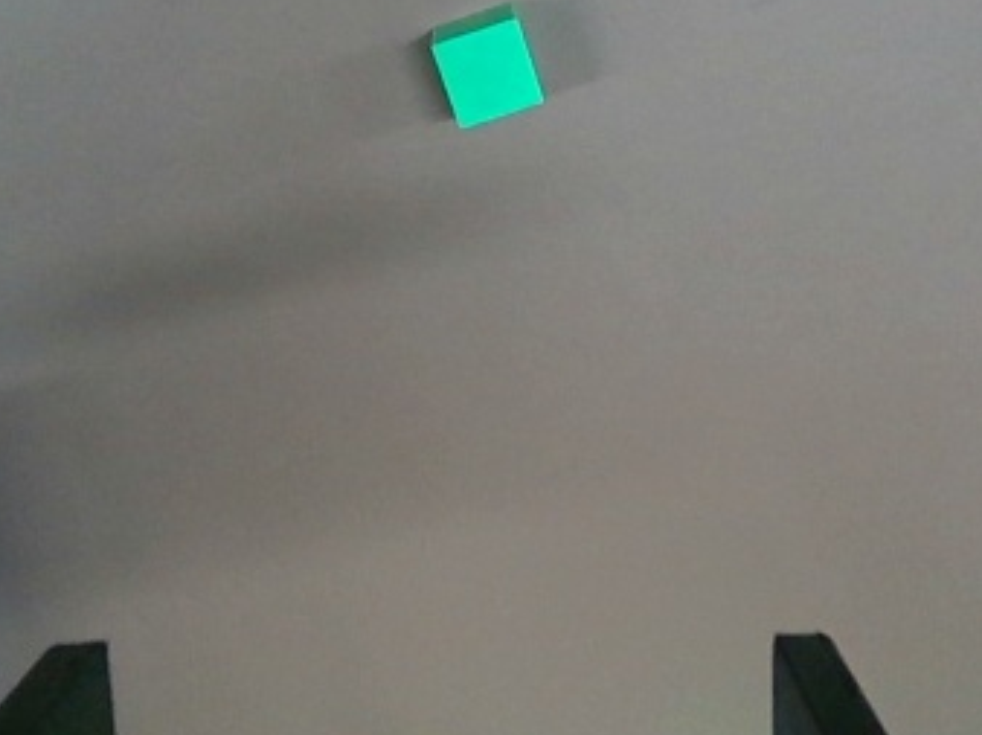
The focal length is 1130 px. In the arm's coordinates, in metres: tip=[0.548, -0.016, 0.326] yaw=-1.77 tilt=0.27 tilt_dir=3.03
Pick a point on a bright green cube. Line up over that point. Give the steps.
Bright green cube: at (483, 53)
Where the gripper would land: (462, 115)
Gap right in the picture ≈ 0.008 m
Gap up in the picture ≈ 0.024 m
Picture right, in the arm's axes = (cos(yaw), sin(yaw)) = (cos(-1.77), sin(-1.77)) = (-0.198, -0.980)
Picture up, in the arm's axes = (-sin(yaw), cos(yaw)) = (0.980, -0.198)
Move = gap right × picture right + gap up × picture up = 0.008 × (-0.198, -0.980) + 0.024 × (0.980, -0.198) = (0.022, -0.013) m
Goal = tip + move = (0.548, -0.016) + (0.022, -0.013) = (0.570, -0.029) m
Length of the move = √(0.022² + (-0.013)²) = 0.026 m
Already lined up (within 0.02 m)? 0.026 ≥ 0.02, so no
